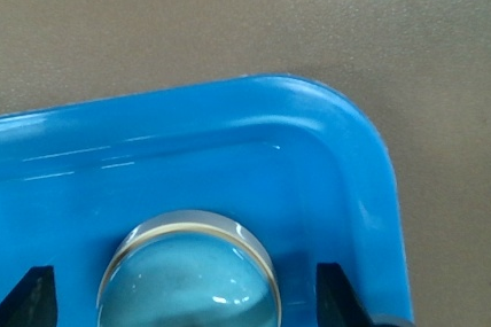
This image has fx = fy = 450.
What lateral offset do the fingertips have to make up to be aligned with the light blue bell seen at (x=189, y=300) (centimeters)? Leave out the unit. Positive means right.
+0.3
